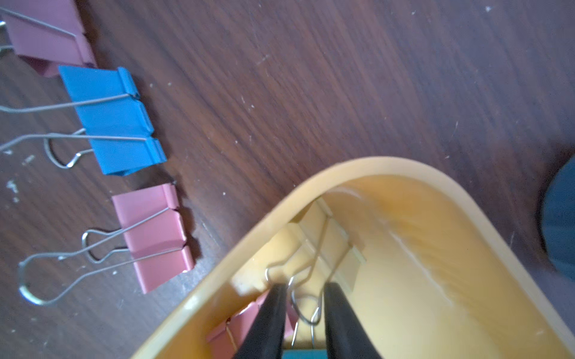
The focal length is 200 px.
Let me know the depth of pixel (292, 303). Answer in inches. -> ~5.4in
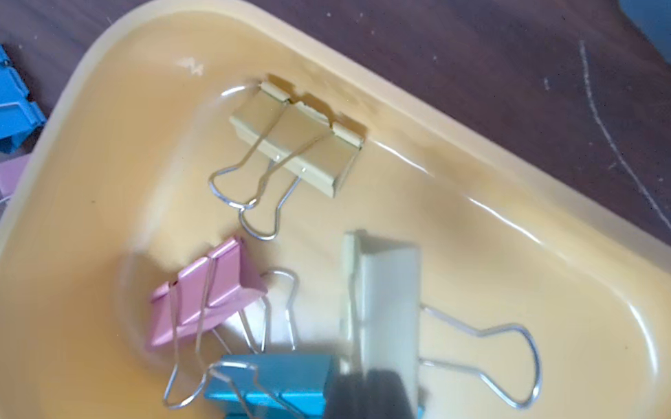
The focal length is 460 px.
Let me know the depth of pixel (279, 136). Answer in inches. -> ~7.6in
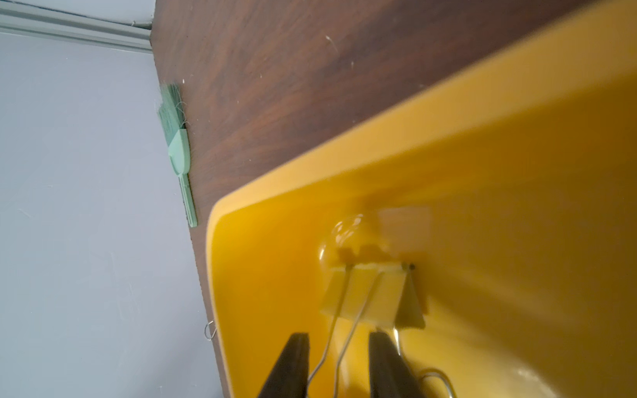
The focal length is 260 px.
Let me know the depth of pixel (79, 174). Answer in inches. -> ~17.1in
